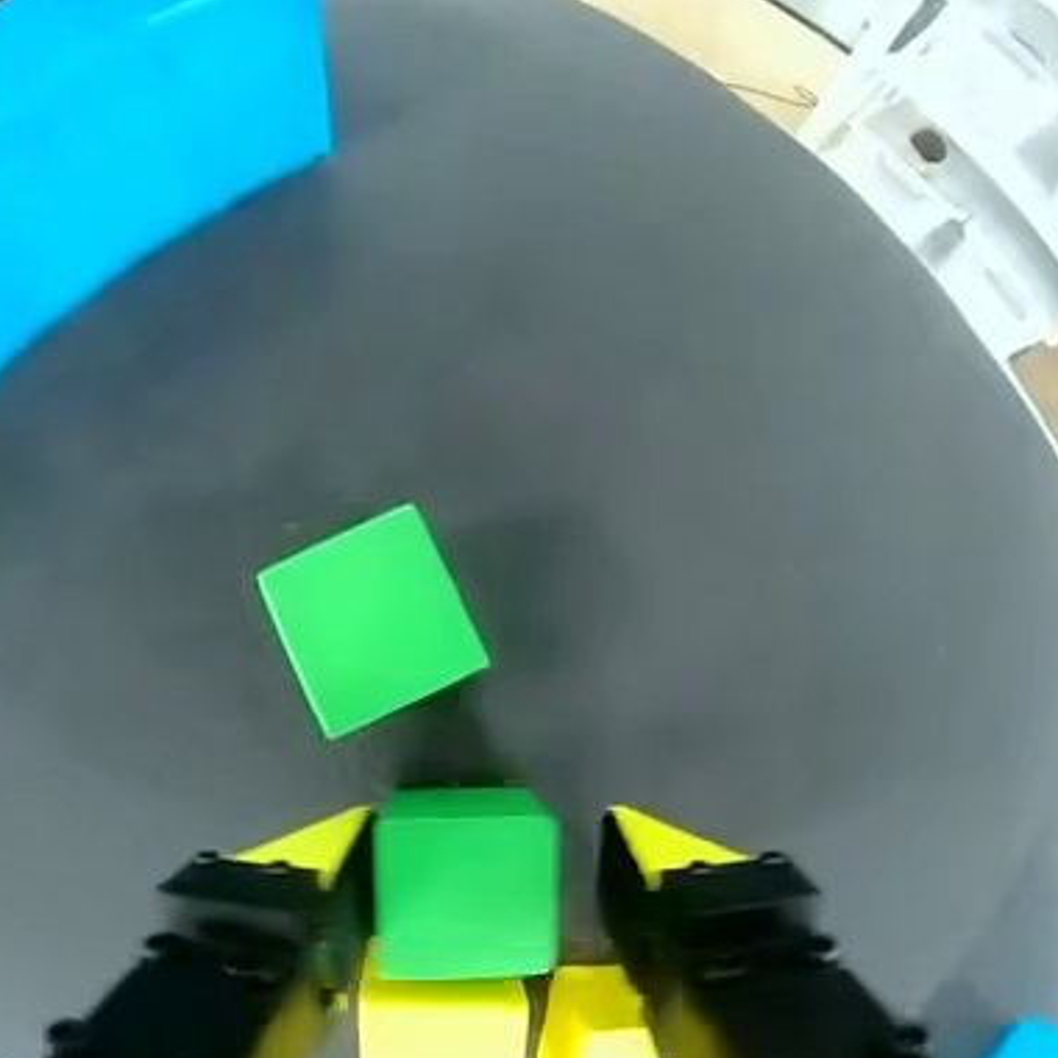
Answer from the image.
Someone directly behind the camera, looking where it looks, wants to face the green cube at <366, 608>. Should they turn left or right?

left

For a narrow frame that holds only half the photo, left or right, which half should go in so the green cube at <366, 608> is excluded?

right

